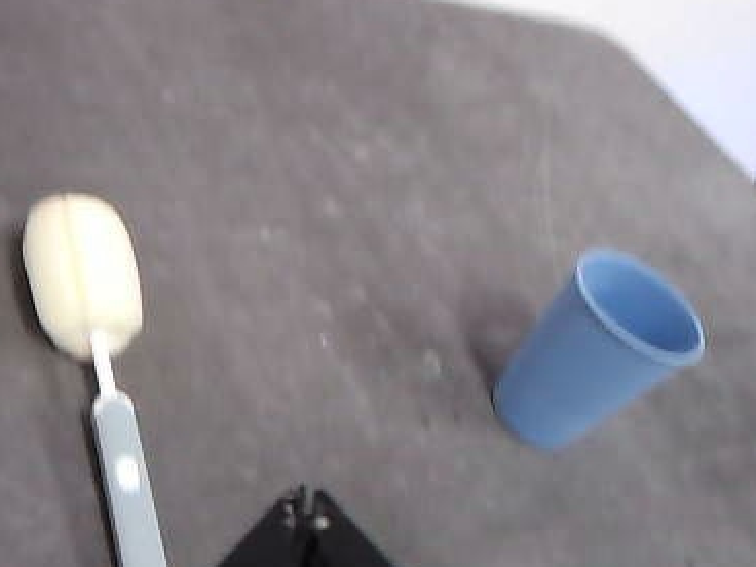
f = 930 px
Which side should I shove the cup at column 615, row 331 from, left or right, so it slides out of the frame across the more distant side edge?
right

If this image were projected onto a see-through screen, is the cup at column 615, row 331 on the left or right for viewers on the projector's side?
right

